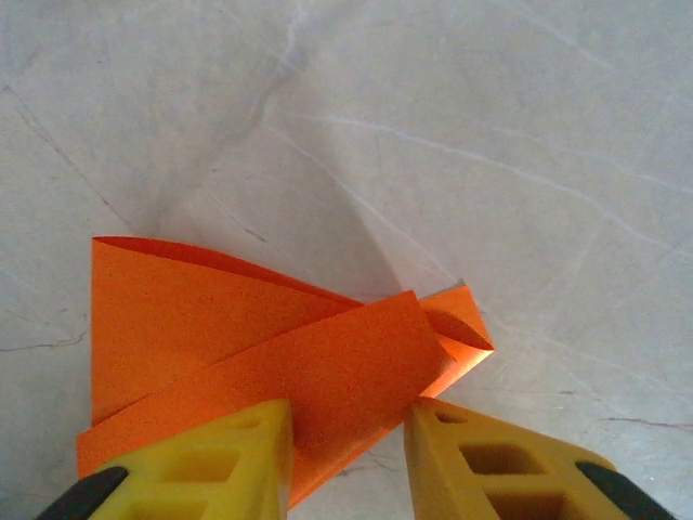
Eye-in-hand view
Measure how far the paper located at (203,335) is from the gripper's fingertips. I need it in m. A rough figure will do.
0.04 m
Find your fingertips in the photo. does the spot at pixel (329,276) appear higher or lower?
higher
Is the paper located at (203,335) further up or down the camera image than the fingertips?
up
